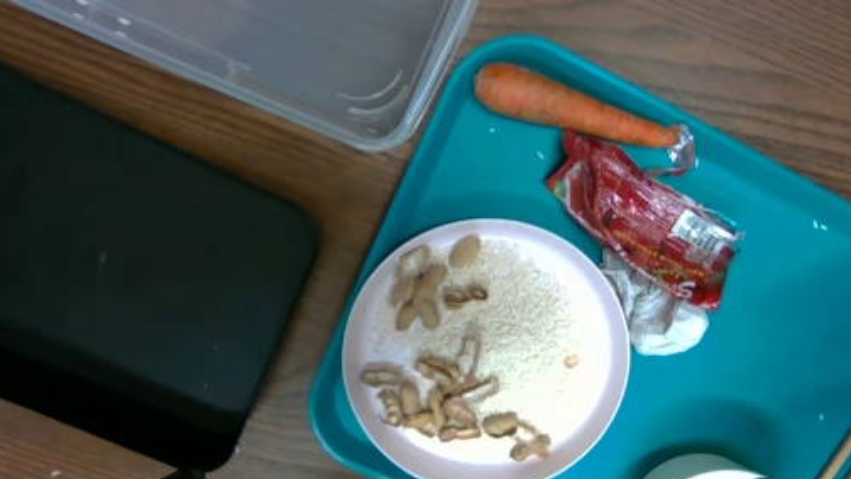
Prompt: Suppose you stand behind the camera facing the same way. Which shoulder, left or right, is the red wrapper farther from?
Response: left

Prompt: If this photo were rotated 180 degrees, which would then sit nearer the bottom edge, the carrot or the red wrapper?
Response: the carrot

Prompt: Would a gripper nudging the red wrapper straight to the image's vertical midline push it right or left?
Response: left

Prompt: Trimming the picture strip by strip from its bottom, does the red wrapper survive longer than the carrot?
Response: no

